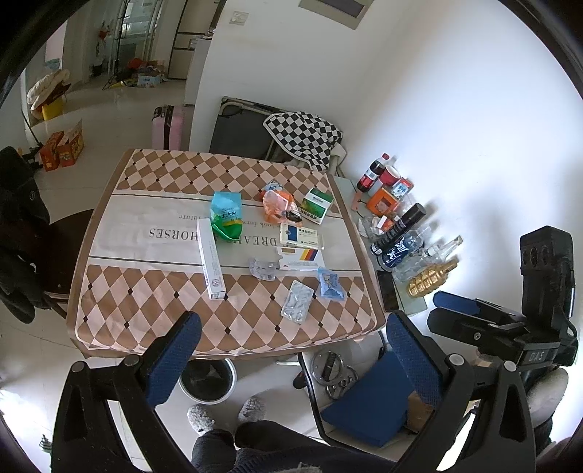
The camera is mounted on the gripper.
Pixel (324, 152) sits 1333 mm from the camera.
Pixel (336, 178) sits 1026 mm from the camera.
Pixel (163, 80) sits 2505 mm from the camera.
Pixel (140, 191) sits 579 mm from the camera.
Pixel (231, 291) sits 540 mm from the camera.
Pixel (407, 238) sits 725 mm from the camera.
